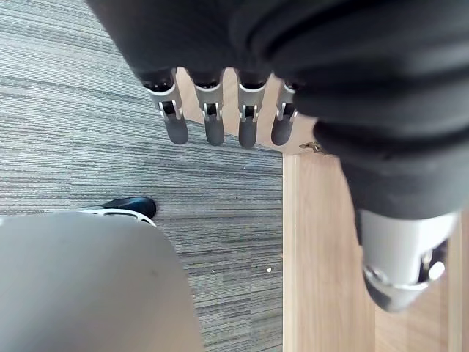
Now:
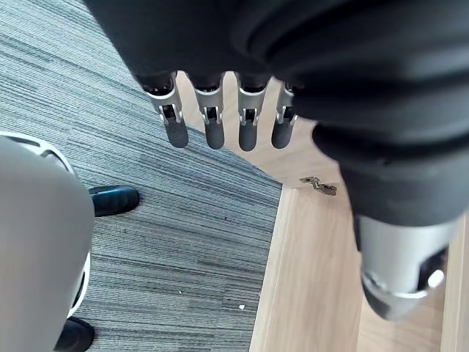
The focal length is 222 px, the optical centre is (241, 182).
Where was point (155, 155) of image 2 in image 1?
[157, 154]
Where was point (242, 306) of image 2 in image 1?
[269, 270]
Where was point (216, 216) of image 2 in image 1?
[228, 198]
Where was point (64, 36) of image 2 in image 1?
[32, 56]
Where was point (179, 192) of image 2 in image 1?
[189, 184]
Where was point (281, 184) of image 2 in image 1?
[280, 153]
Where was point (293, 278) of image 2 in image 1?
[309, 235]
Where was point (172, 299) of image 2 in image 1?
[208, 278]
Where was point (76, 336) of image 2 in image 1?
hidden
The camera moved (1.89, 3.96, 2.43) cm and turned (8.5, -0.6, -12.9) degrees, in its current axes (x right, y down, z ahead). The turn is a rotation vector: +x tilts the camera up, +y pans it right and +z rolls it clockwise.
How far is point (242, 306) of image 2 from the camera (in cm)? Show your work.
In image 1: (269, 270)
Lens distortion: small
Corrected for the turn = (269, 270) rotated by (-8.5, 0.6, 12.9) degrees = (248, 315)
Parallax in y = 315 - 306 = 9 px, too small to triangulate
Depth by eye ≈ 65.2 cm
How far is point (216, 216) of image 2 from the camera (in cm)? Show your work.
In image 1: (228, 198)
Lens distortion: small
Corrected for the turn = (228, 198) rotated by (-8.5, 0.6, 12.9) degrees = (223, 228)
Parallax in y = 228 - 216 = 12 px
Pixels from centre = 228 - 182 = 46 px
Depth = (focal length * move down - pixels from centre * move ahead) / parallax = (222 * 3.96 - 46 * 2.43) / 12 = (879.12 - 111.78) / 12 = 767.34 / 12 = 63.9 cm
